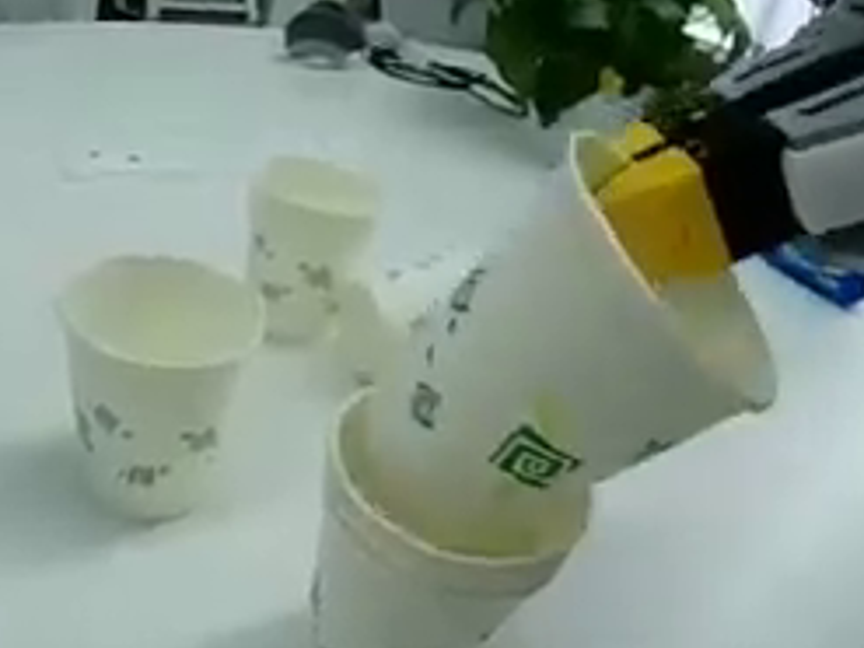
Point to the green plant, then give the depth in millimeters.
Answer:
(592, 26), 747 mm
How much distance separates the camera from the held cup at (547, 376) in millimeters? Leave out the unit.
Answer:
147
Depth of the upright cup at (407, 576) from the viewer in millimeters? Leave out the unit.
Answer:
179
